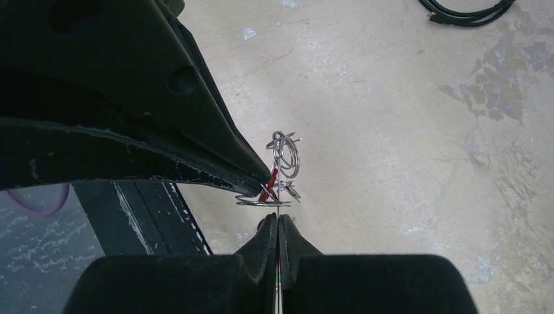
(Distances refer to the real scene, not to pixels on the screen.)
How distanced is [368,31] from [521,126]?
0.238 meters

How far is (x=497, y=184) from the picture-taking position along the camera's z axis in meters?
0.363

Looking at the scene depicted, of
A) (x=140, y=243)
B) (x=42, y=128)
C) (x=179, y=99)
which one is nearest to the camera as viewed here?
(x=42, y=128)

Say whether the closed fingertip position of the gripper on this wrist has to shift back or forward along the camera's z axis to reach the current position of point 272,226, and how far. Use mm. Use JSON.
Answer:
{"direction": "back", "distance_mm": 30}

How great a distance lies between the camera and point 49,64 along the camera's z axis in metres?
0.044

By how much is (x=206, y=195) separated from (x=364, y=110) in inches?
9.10

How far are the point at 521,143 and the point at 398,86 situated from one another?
0.178 meters

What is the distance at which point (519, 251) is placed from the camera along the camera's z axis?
0.354 m

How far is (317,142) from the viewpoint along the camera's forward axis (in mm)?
367

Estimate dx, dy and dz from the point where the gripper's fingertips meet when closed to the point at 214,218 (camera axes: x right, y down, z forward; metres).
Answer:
(-0.083, 0.046, 0.208)

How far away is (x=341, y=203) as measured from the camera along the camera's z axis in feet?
1.177

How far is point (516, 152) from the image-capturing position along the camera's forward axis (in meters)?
0.368

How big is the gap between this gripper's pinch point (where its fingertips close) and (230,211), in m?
0.222

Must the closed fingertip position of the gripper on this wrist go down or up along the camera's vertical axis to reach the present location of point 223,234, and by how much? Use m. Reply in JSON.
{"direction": "down", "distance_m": 0.066}

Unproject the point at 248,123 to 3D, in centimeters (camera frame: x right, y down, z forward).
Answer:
(-4.4, -4.8, 36.9)

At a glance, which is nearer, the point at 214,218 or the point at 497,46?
the point at 214,218

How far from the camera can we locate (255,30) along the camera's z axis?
0.383m

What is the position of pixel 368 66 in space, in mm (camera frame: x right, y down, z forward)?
(115, -126, 378)

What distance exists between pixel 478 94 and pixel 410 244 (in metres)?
0.220

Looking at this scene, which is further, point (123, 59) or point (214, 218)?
point (214, 218)

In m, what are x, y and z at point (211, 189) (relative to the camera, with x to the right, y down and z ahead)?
(-0.089, 0.036, 0.361)

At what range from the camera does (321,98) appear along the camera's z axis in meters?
0.373

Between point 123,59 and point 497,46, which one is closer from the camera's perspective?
point 123,59

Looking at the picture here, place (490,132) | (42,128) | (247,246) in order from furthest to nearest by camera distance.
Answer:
1. (490,132)
2. (247,246)
3. (42,128)

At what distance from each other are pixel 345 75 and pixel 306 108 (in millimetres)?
69

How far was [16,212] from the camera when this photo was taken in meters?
0.349

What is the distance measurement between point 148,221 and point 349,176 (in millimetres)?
259
